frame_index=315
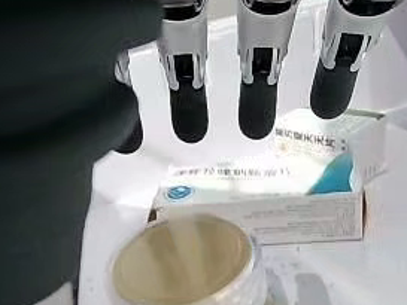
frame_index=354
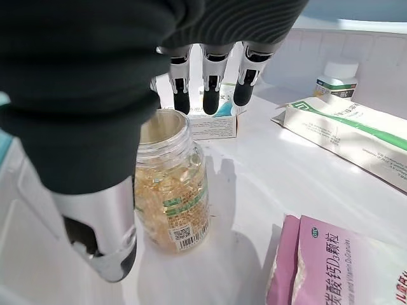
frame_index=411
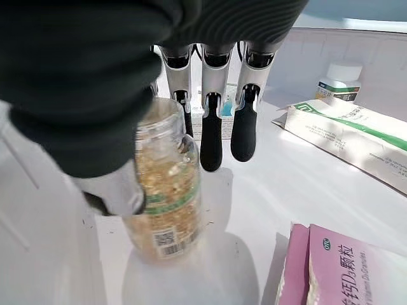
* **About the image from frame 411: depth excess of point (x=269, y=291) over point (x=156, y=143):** 0.03 m
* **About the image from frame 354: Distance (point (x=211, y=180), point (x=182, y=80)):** 0.12 m
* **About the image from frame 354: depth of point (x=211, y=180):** 0.22 m
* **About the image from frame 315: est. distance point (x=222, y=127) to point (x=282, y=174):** 0.07 m
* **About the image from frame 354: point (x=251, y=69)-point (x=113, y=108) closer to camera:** point (x=113, y=108)
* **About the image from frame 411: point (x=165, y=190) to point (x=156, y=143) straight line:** 0.03 m
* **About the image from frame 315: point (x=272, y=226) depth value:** 0.27 m
